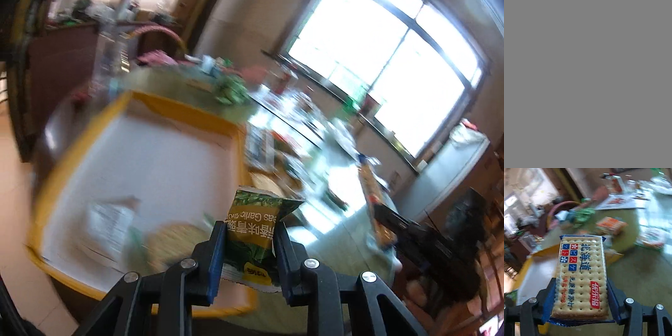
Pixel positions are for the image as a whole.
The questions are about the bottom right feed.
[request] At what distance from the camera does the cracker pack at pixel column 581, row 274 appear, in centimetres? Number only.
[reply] 11.3
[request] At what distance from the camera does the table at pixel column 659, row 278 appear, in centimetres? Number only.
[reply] 19.8
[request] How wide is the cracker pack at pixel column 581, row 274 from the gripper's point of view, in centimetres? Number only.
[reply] 5.5
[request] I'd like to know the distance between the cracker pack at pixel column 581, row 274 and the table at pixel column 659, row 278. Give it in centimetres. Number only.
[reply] 20.9
